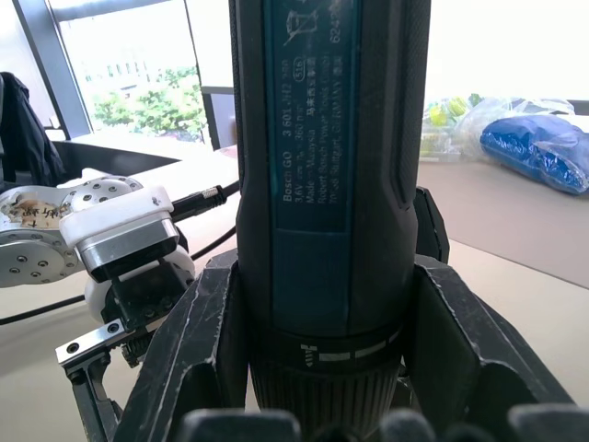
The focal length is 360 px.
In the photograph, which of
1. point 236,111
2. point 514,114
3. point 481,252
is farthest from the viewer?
point 514,114

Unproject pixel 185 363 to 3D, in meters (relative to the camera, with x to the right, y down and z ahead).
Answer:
(-0.017, 0.023, 0.057)

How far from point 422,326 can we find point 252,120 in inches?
2.07

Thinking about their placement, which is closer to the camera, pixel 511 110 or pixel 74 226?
pixel 74 226

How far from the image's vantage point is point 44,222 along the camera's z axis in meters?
0.23

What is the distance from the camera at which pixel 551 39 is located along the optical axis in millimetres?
672

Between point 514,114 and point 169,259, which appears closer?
point 169,259

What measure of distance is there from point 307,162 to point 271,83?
1.5 cm

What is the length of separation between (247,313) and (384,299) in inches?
1.14

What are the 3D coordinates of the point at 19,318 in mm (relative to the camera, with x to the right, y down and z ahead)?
(-238, 86, 309)

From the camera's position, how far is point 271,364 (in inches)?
3.01

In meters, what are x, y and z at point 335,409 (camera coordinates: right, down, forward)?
(0.009, 0.041, 0.077)

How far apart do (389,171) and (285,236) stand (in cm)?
2.2

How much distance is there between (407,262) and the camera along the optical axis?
7.0cm

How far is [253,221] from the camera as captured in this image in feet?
0.22

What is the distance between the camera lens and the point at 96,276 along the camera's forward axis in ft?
0.55

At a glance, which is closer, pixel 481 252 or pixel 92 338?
pixel 92 338

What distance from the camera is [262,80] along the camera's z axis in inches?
2.41

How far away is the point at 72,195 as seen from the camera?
0.24 metres

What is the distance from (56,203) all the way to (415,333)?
0.25 meters

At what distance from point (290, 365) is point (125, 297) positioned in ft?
0.46

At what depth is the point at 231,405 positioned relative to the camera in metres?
0.06

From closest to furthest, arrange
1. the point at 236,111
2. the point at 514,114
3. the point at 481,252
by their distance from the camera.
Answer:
the point at 236,111, the point at 481,252, the point at 514,114
